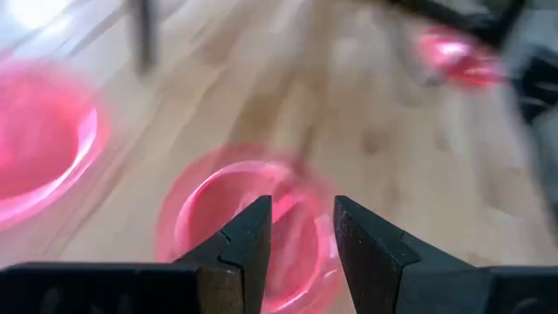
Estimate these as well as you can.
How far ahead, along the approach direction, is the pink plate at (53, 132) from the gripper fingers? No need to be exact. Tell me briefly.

Still 140 mm.

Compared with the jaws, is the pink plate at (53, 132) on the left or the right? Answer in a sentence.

The answer is left.

